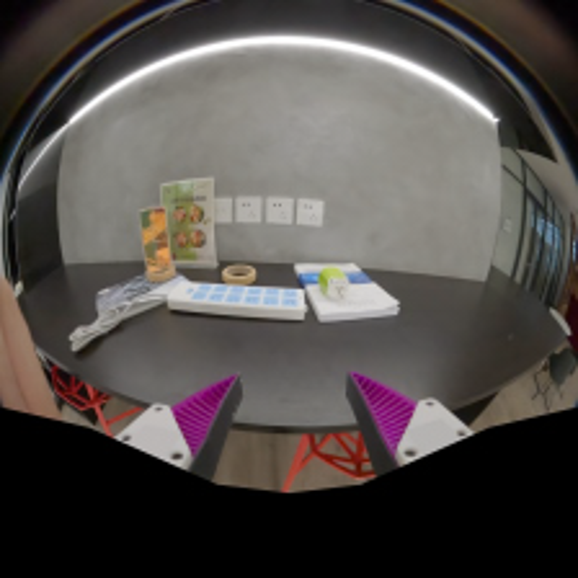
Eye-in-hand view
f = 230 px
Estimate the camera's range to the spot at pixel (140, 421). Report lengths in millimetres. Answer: That's 75 mm.
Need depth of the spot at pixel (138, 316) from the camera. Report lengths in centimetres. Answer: About 45.8 cm.
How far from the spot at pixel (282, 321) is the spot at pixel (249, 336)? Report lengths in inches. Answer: About 3.4 in apart.
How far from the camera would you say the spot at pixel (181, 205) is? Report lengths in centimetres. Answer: The camera is 66.0 cm from the spot at pixel (181, 205).
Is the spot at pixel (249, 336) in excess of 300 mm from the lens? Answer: Yes
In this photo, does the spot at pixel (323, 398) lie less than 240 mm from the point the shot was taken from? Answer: No
